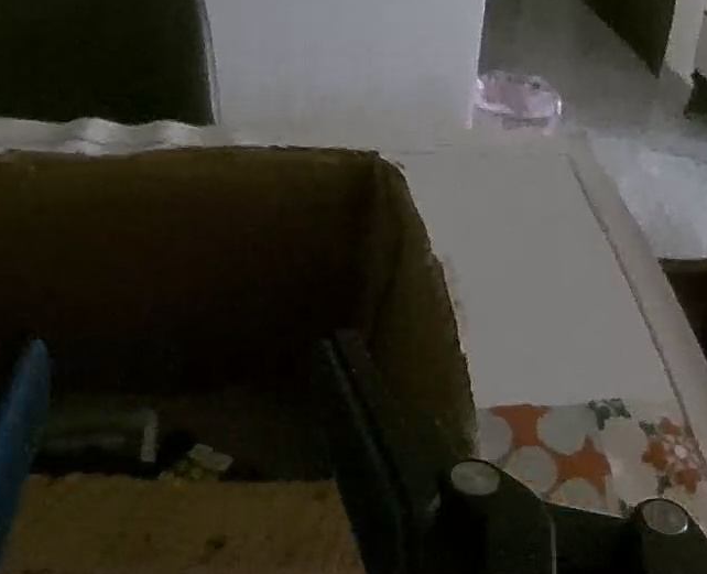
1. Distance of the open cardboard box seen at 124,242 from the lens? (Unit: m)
Approximately 0.266 metres.
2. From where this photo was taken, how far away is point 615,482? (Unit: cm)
It's roughly 32.7 centimetres from the lens.
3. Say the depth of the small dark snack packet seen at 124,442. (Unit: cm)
I'd estimate 28.6 centimetres.
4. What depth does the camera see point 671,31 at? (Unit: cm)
About 230.5 centimetres from the camera.
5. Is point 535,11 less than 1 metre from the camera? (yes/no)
No
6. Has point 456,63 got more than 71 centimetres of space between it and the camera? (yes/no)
Yes
